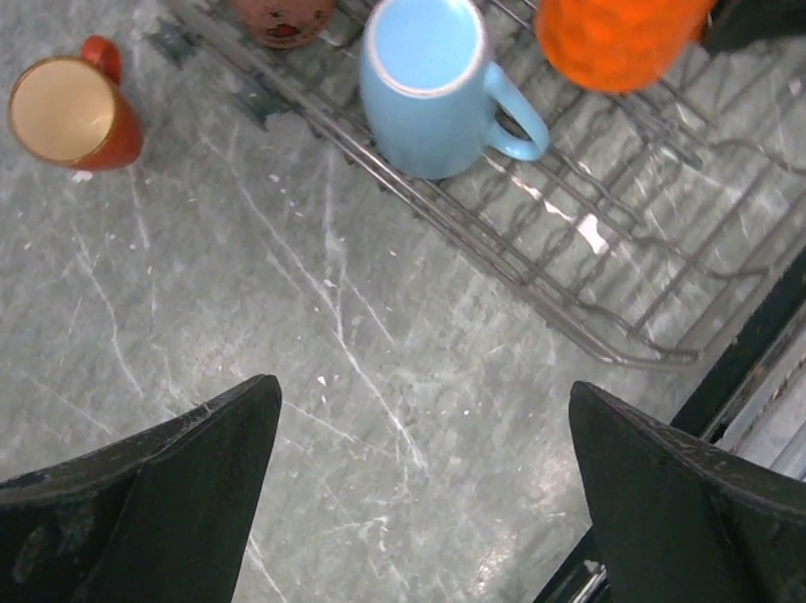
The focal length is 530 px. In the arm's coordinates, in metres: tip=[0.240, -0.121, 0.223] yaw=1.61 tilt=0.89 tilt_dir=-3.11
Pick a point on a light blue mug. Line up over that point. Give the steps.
Light blue mug: pixel (433, 86)
Going straight down, the gripper lands at: (435, 359)
Error right in the picture ≈ 0.000 m
Error up in the picture ≈ 0.136 m
Picture right, in the arm's axes = (cos(yaw), sin(yaw)) = (cos(1.61), sin(1.61)) = (-0.039, 0.999)
Picture up, in the arm's axes = (-sin(yaw), cos(yaw)) = (-0.999, -0.039)
Move = error right × picture right + error up × picture up = 0.000 × (-0.039, 0.999) + 0.136 × (-0.999, -0.039) = (-0.136, -0.005) m
Goal = tip + move = (0.240, -0.121) + (-0.136, -0.005) = (0.104, -0.126) m
Length of the move = √((-0.136)² + (-0.005)²) = 0.136 m
Lined up before moving (within 0.02 m)? 0.136 ≥ 0.02, so no
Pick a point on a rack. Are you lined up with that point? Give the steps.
Rack: pixel (660, 217)
Going straight down, the gripper lands at: (435, 359)
Error right in the picture ≈ 0.157 m
Error up in the picture ≈ 0.098 m
Picture right, in the arm's axes = (cos(yaw), sin(yaw)) = (cos(1.61), sin(1.61)) = (-0.039, 0.999)
Picture up, in the arm's axes = (-sin(yaw), cos(yaw)) = (-0.999, -0.039)
Move = error right × picture right + error up × picture up = 0.157 × (-0.039, 0.999) + 0.098 × (-0.999, -0.039) = (-0.104, 0.153) m
Goal = tip + move = (0.240, -0.121) + (-0.104, 0.153) = (0.136, 0.032) m
Length of the move = √((-0.104)² + 0.153²) = 0.185 m
Lined up (within 0.02 m)? 0.185 ≥ 0.02, so no
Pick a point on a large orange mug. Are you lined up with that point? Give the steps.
Large orange mug: pixel (609, 46)
Going straight down, the gripper lands at: (435, 359)
Error right in the picture ≈ 0.091 m
Error up in the picture ≈ 0.165 m
Picture right, in the arm's axes = (cos(yaw), sin(yaw)) = (cos(1.61), sin(1.61)) = (-0.039, 0.999)
Picture up, in the arm's axes = (-sin(yaw), cos(yaw)) = (-0.999, -0.039)
Move = error right × picture right + error up × picture up = 0.091 × (-0.039, 0.999) + 0.165 × (-0.999, -0.039) = (-0.168, 0.084) m
Goal = tip + move = (0.240, -0.121) + (-0.168, 0.084) = (0.072, -0.037) m
Length of the move = √((-0.168)² + 0.084²) = 0.188 m
Lined up (within 0.02 m)? 0.188 ≥ 0.02, so no
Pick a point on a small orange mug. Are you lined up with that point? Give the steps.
Small orange mug: pixel (73, 119)
Going straight down, the gripper lands at: (435, 359)
Error right in the picture ≈ -0.217 m
Error up in the picture ≈ 0.147 m
Picture right, in the arm's axes = (cos(yaw), sin(yaw)) = (cos(1.61), sin(1.61)) = (-0.039, 0.999)
Picture up, in the arm's axes = (-sin(yaw), cos(yaw)) = (-0.999, -0.039)
Move = error right × picture right + error up × picture up = -0.217 × (-0.039, 0.999) + 0.147 × (-0.999, -0.039) = (-0.138, -0.223) m
Goal = tip + move = (0.240, -0.121) + (-0.138, -0.223) = (0.102, -0.344) m
Length of the move = √((-0.138)² + (-0.223)²) = 0.262 m
Lined up (within 0.02 m)? 0.262 ≥ 0.02, so no
